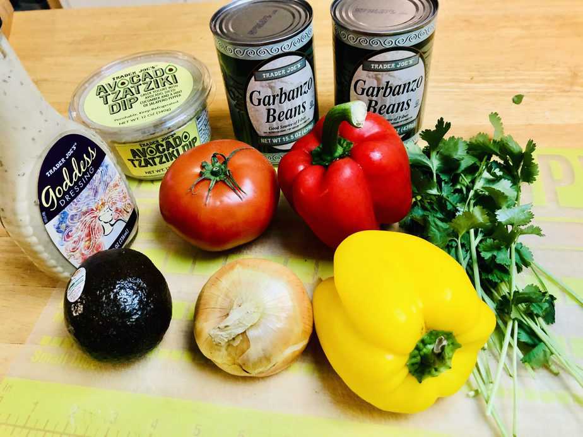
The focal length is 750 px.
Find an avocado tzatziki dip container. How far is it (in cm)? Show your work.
Location: (147, 109)
Opposite edges: (71, 118), (206, 101)
Span in pixels = sqrt((206 - 71)**2 + (118 - 101)**2) = 136 px
True span ~ 10.0 cm
Depth = focal length * true span / span in pixels = 750 * 10.0 / 136 = 55.1 cm
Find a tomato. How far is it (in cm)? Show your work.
Location: (223, 199)
Opposite edges: (159, 209), (276, 180)
Span in pixels = sqrt((276 - 159)**2 + (209 - 180)**2) = 121 px
True span ~ 7.9 cm
Depth = focal length * true span / span in pixels = 750 * 7.9 / 121 = 49.0 cm
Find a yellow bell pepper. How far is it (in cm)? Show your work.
Location: (399, 320)
Opposite edges: (346, 238), (448, 395)
Span in pixels = sqrt((448 - 346)**2 + (395 - 238)**2) = 187 px
True span ~ 10.4 cm
Depth = focal length * true span / span in pixels = 750 * 10.4 / 187 = 41.7 cm
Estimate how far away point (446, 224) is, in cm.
48.3
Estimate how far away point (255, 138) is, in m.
0.548
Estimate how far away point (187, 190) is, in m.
0.489
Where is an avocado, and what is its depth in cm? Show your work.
Location: (118, 305)
Opposite edges: (110, 361), (124, 248)
Span in pixels = sqrt((124 - 110)**2 + (361 - 248)**2) = 114 px
True span ~ 6.6 cm
Depth = focal length * true span / span in pixels = 750 * 6.6 / 114 = 43.4 cm
